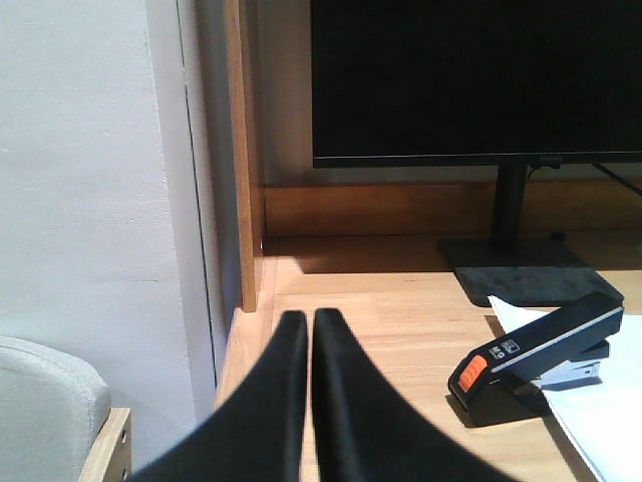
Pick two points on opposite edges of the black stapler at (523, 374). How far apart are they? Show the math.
Physical size ≈ 14.5 cm
Opposite edges: (461, 405), (619, 328)
Apparent size = √((619 - 461)² + (405 - 328)²) = 176 px
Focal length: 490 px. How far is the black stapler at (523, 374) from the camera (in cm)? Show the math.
Distance = focal length · physical size / apparent size = 490 · 14.5 / 176 = 40.4 cm
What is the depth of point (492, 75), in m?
0.531
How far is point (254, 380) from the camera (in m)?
0.084
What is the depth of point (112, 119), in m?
0.473
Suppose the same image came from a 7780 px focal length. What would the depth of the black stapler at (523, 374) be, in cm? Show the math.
Distance = focal length · physical size / apparent size = 7780 · 14.5 / 176 = 641.0 cm
